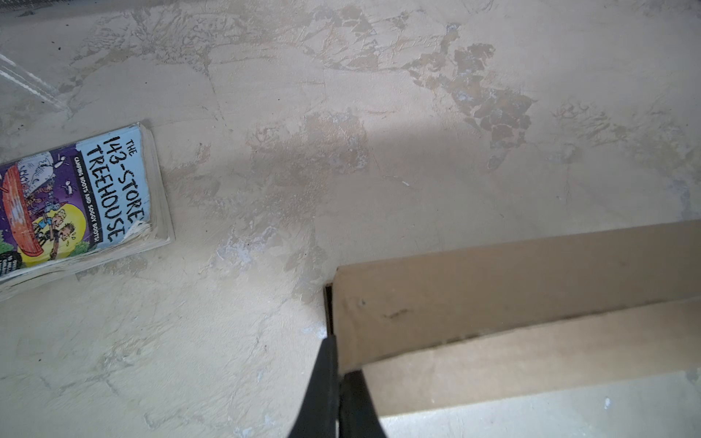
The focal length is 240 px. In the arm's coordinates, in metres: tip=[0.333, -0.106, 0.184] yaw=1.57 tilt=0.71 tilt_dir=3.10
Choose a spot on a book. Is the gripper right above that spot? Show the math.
Book: pixel (84, 212)
Going straight down, the gripper lands at: (328, 305)
Gap right in the image ≈ -0.241 m
Gap up in the image ≈ 0.086 m
Image right, in the arm's axes = (cos(yaw), sin(yaw)) = (cos(1.57), sin(1.57)) = (0.001, 1.000)
Image up, in the arm's axes = (-sin(yaw), cos(yaw)) = (-1.000, 0.001)
Move = gap right · image right + gap up · image up = -0.241 · (0.001, 1.000) + 0.086 · (-1.000, 0.001) = (-0.086, -0.241) m
Target = tip + move = (0.333, -0.106) + (-0.086, -0.241) = (0.247, -0.347) m
Distance to move = √((-0.086)² + (-0.241)²) = 0.256 m
Lined up (within 0.02 m)? 0.256 ≥ 0.02, so no
